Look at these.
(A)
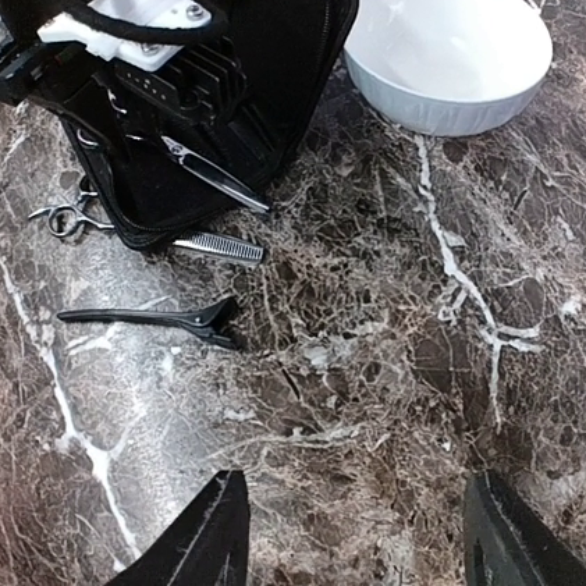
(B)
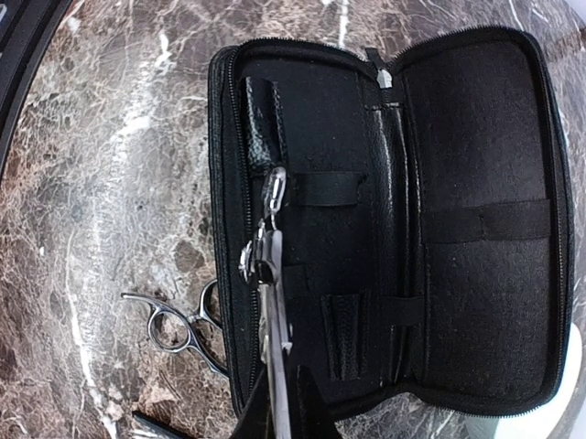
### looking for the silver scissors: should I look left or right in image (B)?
Left

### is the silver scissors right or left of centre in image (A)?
Left

